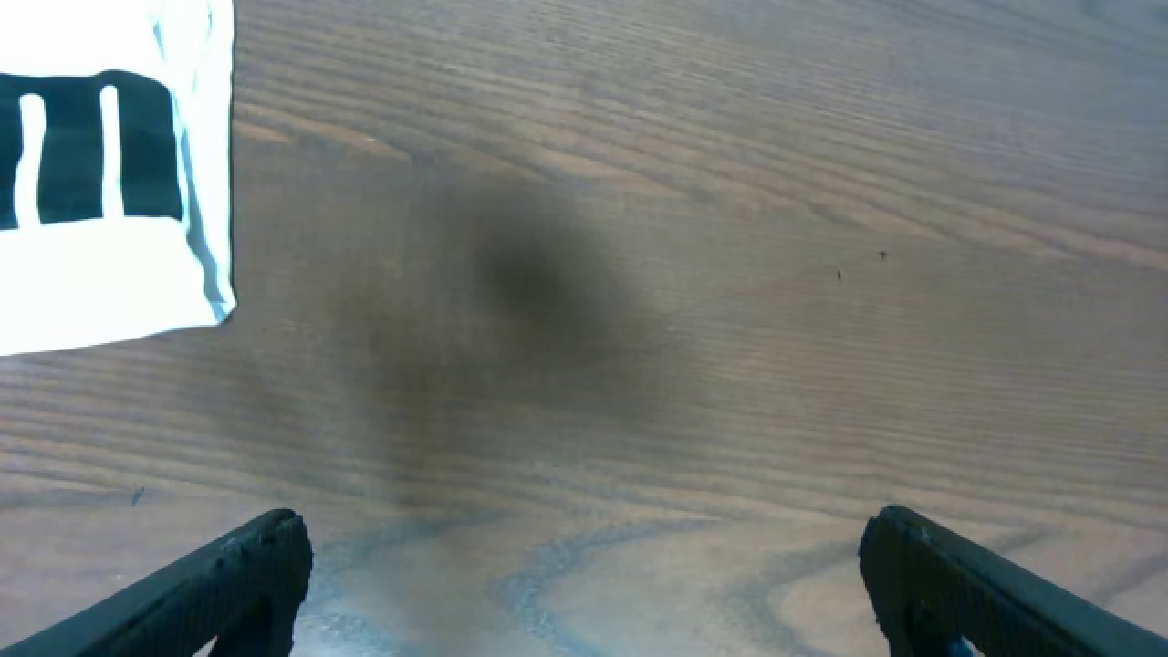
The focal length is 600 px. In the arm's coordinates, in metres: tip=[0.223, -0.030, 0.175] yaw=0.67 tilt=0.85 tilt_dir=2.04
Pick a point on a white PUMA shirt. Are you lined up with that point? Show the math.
White PUMA shirt: at (101, 283)
Where the gripper would land if lowered vertically: (493, 549)
Offset right in the image: about -0.174 m
Offset up in the image: about 0.104 m
Image right, in the arm's axes = (cos(yaw), sin(yaw)) = (cos(0.67), sin(0.67)) = (0.784, 0.621)
Image up, in the arm's axes = (-sin(yaw), cos(yaw)) = (-0.621, 0.784)
Move = offset right * image right + offset up * image up = -0.174 * (0.784, 0.621) + 0.104 * (-0.621, 0.784) = (-0.201, -0.027) m
New position = tip + move = (0.223, -0.030) + (-0.201, -0.027) = (0.022, -0.057) m
Length of the move = sqrt((-0.201)^2 + (-0.027)^2) = 0.203 m
Lined up (within 0.02 m)? 0.203 >= 0.02, so no
